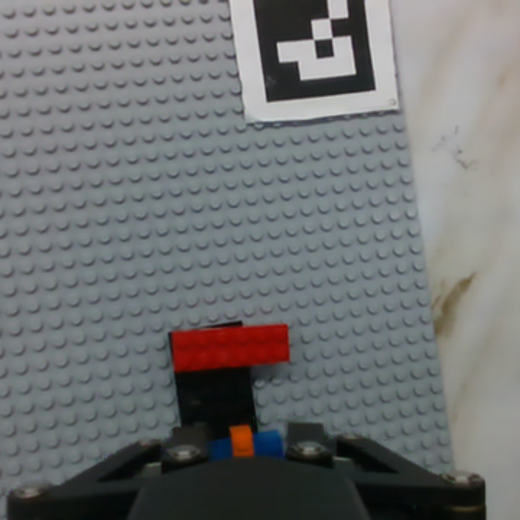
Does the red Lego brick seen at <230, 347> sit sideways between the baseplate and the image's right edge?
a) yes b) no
a
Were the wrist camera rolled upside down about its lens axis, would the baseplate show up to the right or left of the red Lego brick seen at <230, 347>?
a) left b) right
b
